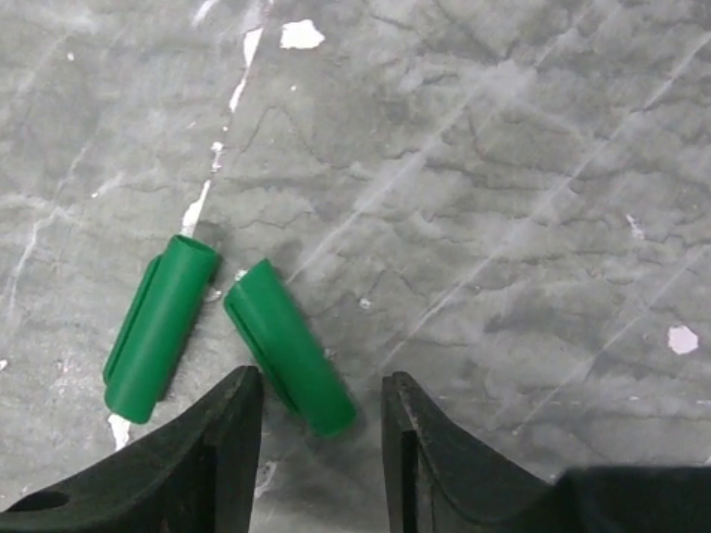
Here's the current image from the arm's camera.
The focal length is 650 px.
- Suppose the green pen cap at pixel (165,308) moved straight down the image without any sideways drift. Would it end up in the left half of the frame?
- Yes.
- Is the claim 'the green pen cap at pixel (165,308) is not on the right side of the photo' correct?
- Yes.
